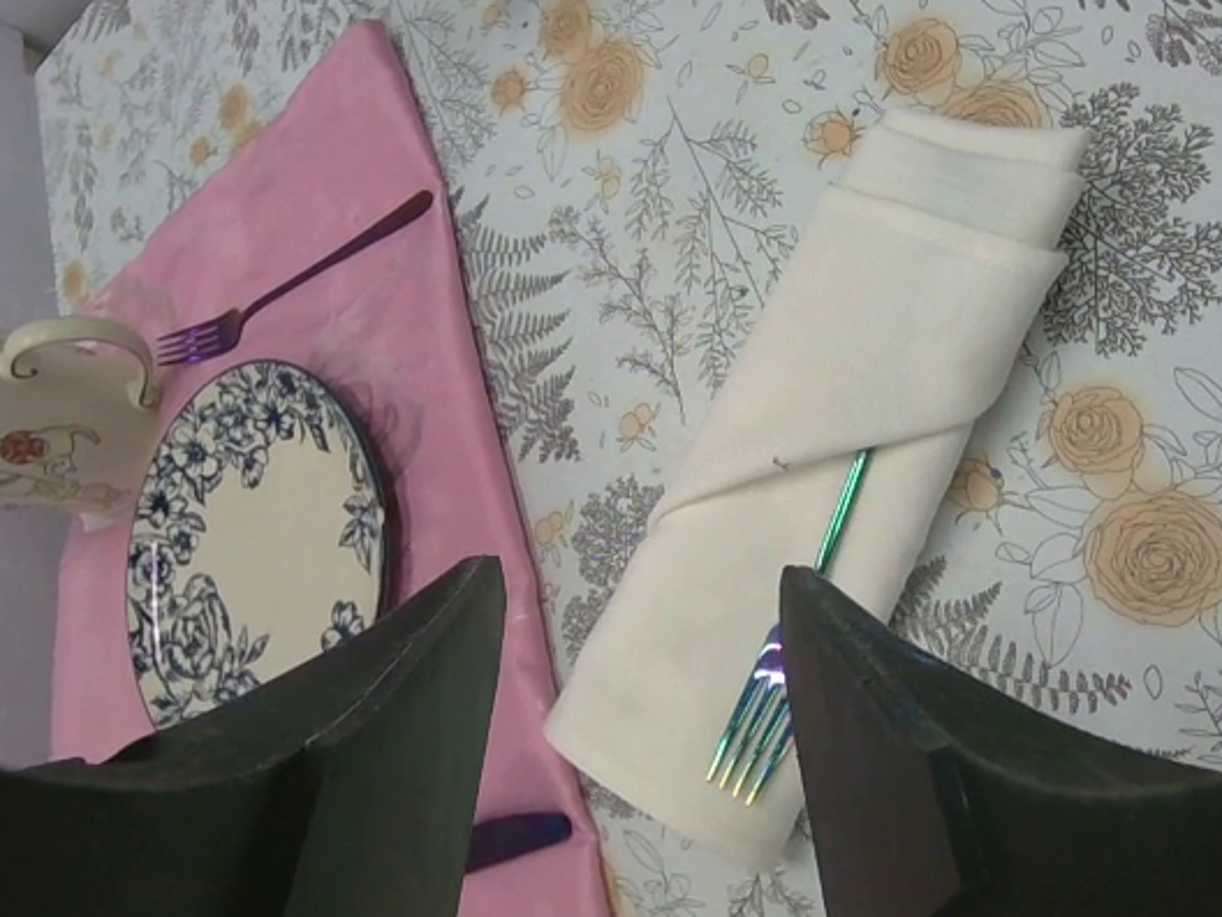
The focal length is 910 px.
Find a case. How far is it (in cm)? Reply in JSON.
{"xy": [894, 327], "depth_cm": 27.7}
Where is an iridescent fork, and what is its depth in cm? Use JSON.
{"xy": [757, 712], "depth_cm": 30.0}
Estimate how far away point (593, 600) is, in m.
0.37
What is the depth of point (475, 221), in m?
0.43
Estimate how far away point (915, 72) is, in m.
0.32
